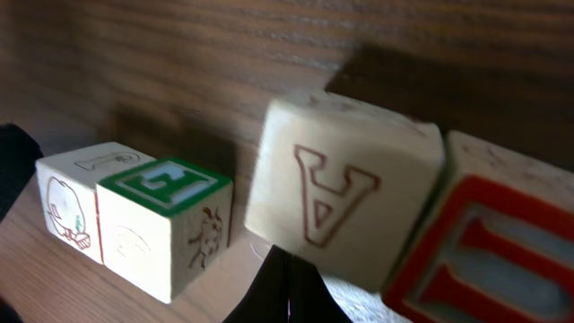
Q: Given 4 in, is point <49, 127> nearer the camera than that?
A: Nope
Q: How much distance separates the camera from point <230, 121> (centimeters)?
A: About 9 cm.
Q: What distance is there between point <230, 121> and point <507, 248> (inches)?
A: Somewhere around 3 in.
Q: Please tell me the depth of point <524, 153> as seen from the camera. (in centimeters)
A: About 6 cm from the camera.
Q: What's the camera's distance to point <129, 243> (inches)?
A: Depth: 3 in.
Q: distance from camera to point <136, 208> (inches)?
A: The camera is 3 in from point <136, 208>.
